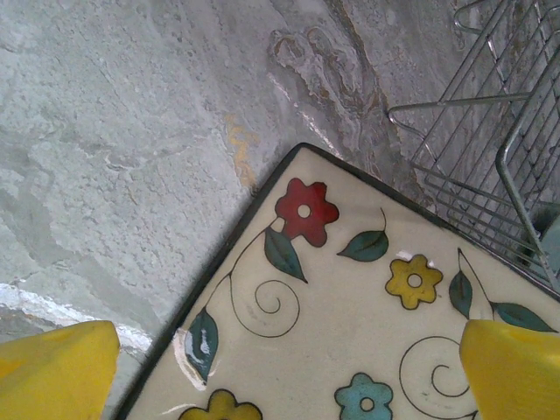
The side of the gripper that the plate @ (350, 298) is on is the right.
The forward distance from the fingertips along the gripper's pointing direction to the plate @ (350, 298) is 10.1cm.
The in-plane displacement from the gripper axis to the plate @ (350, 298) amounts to 3.9cm right and 7.1cm down.
